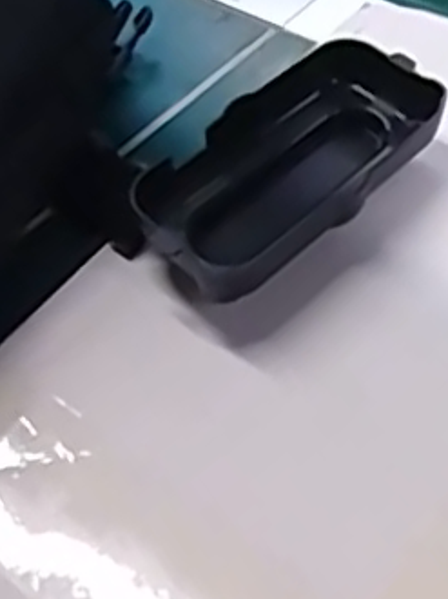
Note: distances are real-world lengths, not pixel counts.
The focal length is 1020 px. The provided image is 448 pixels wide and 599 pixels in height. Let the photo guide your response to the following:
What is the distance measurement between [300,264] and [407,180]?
0.161ft

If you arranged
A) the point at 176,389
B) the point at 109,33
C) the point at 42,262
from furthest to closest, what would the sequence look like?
1. the point at 109,33
2. the point at 42,262
3. the point at 176,389

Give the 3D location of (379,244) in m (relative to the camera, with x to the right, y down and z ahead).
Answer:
(0.051, -0.018, 0.331)

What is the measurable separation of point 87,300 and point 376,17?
0.173 metres

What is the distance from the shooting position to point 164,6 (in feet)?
1.340

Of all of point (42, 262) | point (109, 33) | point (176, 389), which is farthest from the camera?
point (109, 33)

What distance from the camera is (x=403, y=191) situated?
337 millimetres

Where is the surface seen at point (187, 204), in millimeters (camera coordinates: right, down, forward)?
(-12, -31, 335)

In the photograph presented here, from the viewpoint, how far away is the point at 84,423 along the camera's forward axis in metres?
0.304

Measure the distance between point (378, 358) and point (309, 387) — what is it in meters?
0.023

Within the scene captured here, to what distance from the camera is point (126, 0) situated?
40.2cm

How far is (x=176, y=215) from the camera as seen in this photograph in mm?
334

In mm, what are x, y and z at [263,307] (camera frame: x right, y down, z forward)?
(12, 2, 319)

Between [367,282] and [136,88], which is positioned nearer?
[367,282]

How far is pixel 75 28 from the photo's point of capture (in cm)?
38.1

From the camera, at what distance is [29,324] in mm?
331

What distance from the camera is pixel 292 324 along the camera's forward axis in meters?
0.320

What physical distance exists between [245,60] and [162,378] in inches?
6.01

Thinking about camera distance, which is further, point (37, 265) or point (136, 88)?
point (136, 88)

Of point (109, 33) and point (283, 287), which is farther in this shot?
point (109, 33)

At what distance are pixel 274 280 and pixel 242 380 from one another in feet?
0.107

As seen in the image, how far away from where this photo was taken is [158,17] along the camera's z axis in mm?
408

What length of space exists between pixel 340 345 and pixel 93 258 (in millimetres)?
88
